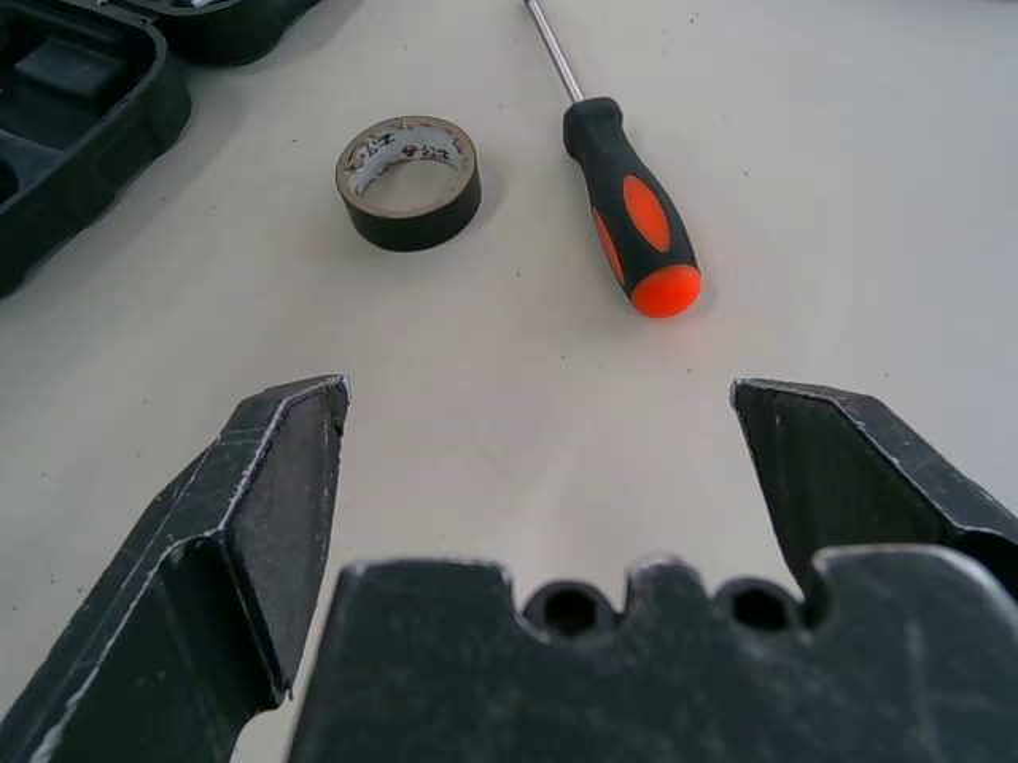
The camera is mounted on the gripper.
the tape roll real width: 5 cm
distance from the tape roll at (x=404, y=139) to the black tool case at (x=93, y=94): 14 cm
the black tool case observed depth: 26 cm
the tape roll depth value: 24 cm
